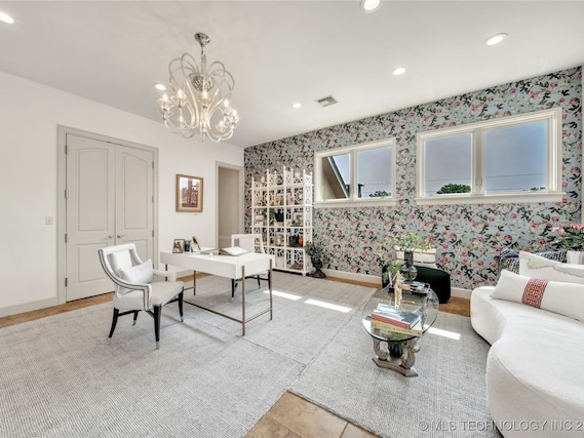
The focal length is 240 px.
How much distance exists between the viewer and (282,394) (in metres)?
1.61

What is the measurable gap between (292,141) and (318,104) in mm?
1562

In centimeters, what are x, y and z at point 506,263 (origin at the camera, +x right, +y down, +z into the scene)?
(265, 55, 317)

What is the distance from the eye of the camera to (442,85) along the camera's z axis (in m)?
3.28

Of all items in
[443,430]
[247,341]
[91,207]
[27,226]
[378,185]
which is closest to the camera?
[443,430]

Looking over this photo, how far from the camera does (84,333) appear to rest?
7.45 feet

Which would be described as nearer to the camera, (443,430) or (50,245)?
(443,430)

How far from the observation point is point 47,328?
7.70 ft

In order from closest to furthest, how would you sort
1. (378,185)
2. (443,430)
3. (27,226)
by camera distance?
(443,430), (27,226), (378,185)

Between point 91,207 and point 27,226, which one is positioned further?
point 91,207

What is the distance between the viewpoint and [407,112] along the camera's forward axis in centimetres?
395

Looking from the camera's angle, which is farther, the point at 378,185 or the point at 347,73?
the point at 378,185

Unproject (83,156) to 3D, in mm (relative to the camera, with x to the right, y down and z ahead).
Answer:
(-2996, -899, 3235)

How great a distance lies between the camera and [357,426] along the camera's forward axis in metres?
1.40

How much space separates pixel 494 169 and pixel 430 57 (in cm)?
191

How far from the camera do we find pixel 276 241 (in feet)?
16.7

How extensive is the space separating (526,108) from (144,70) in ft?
15.6

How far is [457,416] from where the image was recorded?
1479 millimetres

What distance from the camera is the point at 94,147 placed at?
3.35 metres

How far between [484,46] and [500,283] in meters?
2.33

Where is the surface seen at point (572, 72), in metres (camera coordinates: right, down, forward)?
(3.26, -1.72, 3.03)

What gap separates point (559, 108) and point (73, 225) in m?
6.42

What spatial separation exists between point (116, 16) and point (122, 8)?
0.14 m
